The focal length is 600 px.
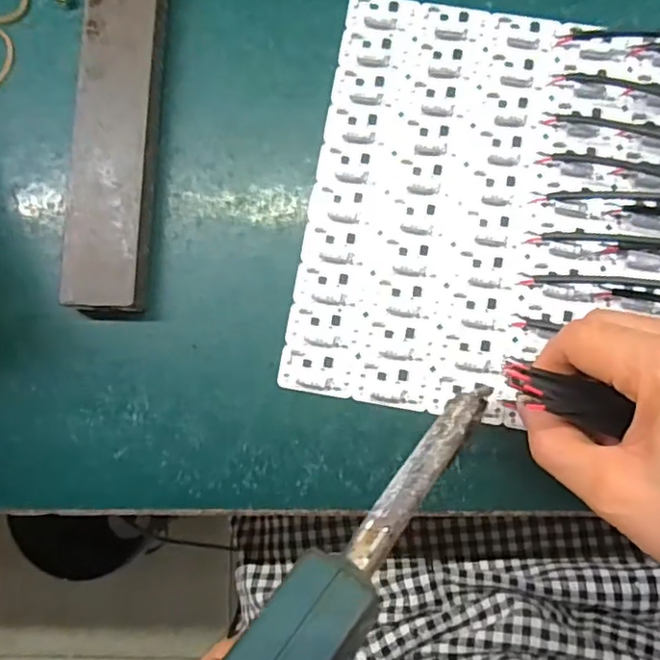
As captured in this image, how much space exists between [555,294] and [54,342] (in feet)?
0.780

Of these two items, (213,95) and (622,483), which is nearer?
(622,483)

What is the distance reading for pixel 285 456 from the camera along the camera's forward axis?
0.927 feet

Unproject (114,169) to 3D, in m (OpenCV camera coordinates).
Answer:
(-0.100, -0.075, 0.289)

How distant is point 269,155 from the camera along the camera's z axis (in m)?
0.299

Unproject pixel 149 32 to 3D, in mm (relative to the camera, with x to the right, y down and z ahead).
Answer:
(-86, -143, 297)

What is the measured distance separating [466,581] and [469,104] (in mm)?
265

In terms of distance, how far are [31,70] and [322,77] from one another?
0.147 meters

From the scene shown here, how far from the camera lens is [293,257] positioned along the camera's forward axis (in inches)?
11.40

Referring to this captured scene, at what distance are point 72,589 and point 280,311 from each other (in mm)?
890

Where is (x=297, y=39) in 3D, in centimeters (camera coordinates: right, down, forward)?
(-1.6, -14.4, 30.1)

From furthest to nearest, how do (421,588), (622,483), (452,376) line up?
1. (421,588)
2. (452,376)
3. (622,483)

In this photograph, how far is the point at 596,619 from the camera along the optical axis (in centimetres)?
35.1

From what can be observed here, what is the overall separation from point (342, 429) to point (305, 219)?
0.332 feet

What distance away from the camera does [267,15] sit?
30.5 centimetres

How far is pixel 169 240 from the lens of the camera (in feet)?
0.981

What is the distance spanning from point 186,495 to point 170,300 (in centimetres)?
9.2

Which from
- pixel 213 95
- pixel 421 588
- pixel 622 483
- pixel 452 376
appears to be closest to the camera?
pixel 622 483

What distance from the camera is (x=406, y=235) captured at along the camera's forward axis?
0.933 feet

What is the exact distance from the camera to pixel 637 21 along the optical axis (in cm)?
28.5

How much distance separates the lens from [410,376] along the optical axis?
0.278 m

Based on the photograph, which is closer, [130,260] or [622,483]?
[622,483]

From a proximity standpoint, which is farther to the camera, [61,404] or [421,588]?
[421,588]
